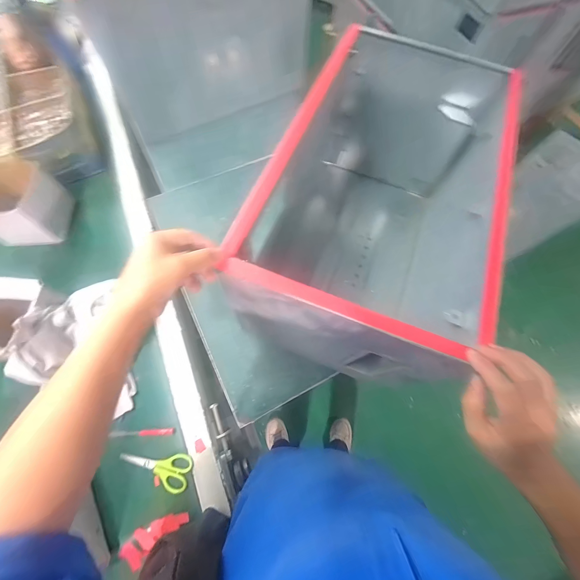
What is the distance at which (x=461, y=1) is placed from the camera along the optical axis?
1188 millimetres

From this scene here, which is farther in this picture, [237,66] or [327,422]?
[327,422]

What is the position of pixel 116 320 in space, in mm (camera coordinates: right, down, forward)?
(-141, 25, 222)

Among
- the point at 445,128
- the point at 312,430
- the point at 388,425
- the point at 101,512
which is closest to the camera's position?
the point at 101,512

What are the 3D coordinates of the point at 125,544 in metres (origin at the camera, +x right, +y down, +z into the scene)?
(-0.269, 0.414, 0.444)

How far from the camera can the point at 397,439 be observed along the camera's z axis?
4.685 feet

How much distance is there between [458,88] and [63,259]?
93.1cm

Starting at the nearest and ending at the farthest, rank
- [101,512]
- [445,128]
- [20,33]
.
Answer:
[101,512] → [445,128] → [20,33]

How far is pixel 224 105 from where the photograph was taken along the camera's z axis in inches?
32.94

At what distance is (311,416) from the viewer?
1174 mm

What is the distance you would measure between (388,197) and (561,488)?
2.195ft

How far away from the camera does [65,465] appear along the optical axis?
20.2 centimetres

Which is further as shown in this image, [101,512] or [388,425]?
[388,425]

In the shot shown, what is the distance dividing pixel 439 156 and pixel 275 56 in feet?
1.832

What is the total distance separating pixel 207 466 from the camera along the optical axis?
481mm

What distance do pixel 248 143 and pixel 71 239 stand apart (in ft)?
1.943

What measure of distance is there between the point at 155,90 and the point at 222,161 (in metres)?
0.251

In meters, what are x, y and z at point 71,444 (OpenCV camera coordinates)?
(-0.164, 0.116, 0.205)

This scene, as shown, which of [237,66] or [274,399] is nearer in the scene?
[274,399]

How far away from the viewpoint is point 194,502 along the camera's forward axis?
0.463 meters

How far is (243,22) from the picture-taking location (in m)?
0.721

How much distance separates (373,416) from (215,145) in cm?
145.3

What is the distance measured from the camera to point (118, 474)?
466mm
